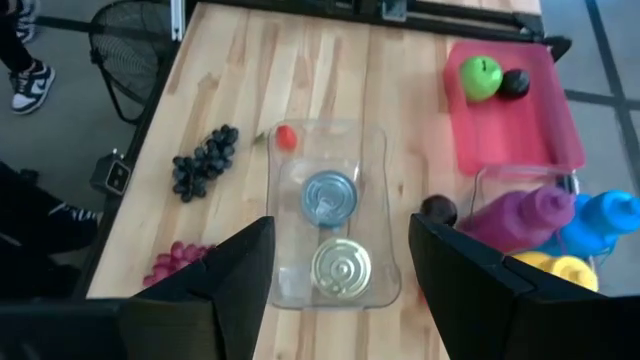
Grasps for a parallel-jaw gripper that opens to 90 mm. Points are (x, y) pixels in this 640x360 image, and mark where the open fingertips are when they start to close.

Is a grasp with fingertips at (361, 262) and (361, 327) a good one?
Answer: No

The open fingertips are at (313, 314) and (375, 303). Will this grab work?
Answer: No

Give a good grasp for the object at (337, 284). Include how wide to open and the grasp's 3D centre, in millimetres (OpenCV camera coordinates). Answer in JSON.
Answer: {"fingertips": [[310, 288], [370, 279]], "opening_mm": 89, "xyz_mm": [32, 152, 467]}

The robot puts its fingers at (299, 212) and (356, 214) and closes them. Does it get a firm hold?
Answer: Yes

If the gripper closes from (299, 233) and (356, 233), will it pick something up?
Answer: No

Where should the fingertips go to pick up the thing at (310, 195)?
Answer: [[300, 213], [356, 211]]

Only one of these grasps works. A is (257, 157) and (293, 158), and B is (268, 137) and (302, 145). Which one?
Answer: B

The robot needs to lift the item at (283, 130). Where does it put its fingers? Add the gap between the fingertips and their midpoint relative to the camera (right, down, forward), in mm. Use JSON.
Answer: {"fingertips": [[269, 141], [301, 140]], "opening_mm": 55, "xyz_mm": [-57, -64, 562]}

